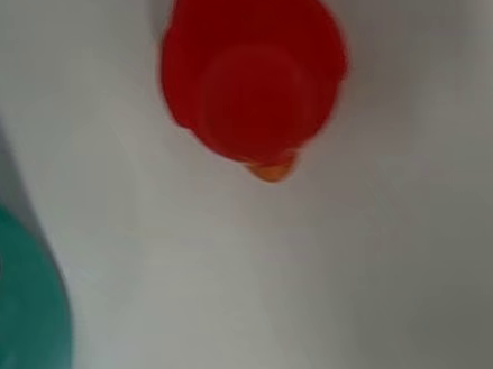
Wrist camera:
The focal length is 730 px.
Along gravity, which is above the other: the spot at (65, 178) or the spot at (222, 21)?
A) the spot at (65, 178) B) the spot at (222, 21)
B
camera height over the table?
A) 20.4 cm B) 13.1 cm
A
